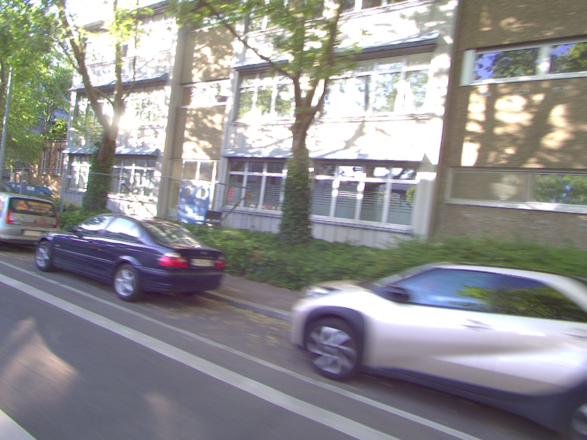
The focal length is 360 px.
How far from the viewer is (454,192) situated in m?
12.4

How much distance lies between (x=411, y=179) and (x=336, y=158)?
160 inches

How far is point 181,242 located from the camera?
633 centimetres

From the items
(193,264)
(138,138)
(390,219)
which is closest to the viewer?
(193,264)

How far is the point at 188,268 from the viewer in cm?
601

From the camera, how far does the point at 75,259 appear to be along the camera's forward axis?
6.69m

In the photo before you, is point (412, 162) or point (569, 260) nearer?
point (569, 260)

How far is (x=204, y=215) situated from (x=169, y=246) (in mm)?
11775

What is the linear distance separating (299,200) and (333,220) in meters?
3.65

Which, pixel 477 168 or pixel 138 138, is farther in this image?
pixel 138 138

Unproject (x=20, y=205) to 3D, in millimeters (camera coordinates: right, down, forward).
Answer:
(-7126, -372, 9058)

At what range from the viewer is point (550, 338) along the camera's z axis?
129 inches

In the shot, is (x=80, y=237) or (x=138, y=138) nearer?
(x=80, y=237)

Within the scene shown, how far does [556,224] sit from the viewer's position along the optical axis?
35.8ft

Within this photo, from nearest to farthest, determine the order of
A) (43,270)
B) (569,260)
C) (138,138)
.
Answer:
(569,260) → (43,270) → (138,138)

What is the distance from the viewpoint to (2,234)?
28.4ft

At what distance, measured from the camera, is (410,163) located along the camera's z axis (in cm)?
1239

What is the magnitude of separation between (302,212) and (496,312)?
708 cm

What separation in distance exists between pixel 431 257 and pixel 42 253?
8106 millimetres

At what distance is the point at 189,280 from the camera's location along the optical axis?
593cm

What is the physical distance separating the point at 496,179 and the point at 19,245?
15956 mm

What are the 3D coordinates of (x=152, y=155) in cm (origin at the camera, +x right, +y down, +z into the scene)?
(-729, -320, 1833)

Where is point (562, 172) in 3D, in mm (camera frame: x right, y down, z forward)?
(7894, -1339, 11153)
